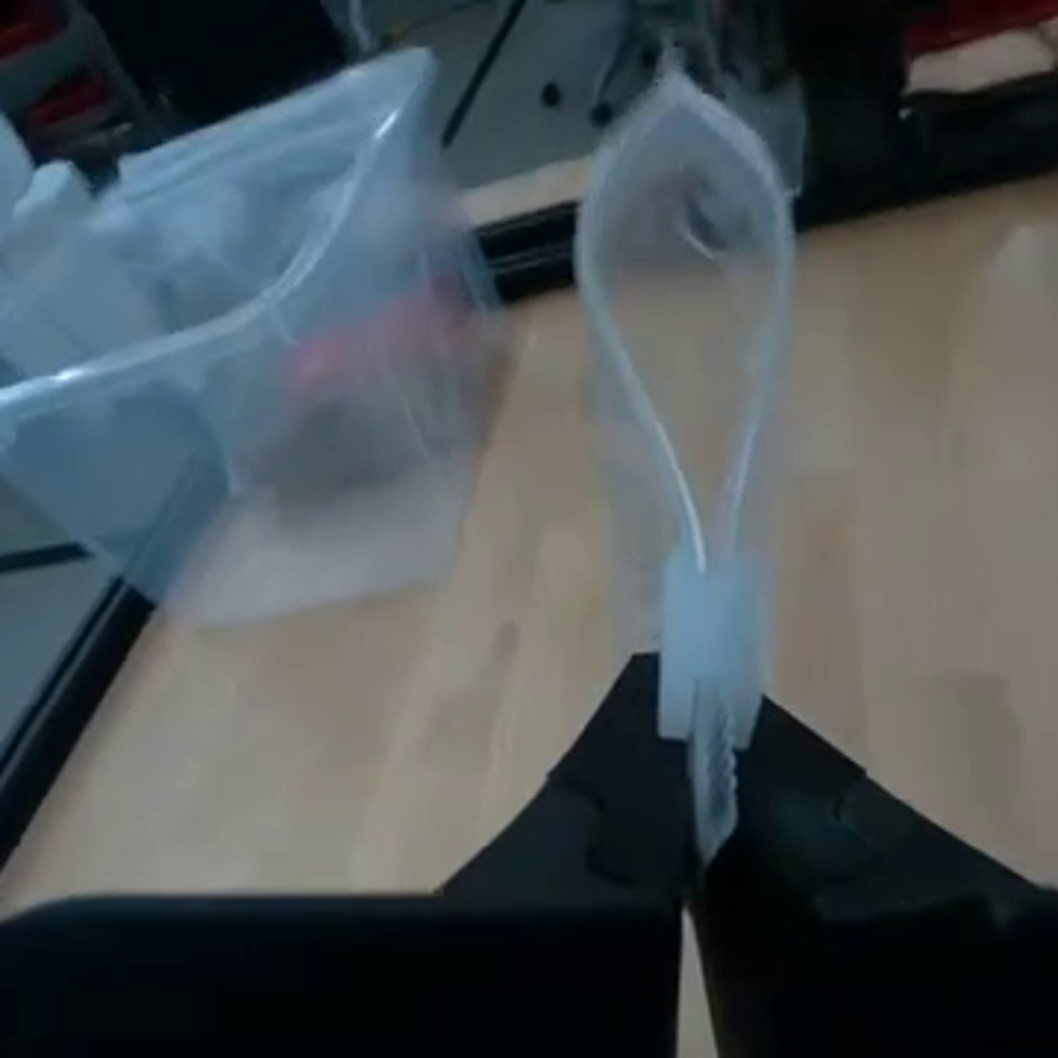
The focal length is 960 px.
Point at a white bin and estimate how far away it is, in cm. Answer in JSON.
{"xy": [221, 383], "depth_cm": 32.7}
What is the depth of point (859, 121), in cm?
47.5
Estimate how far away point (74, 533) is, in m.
0.395
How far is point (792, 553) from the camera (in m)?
0.357
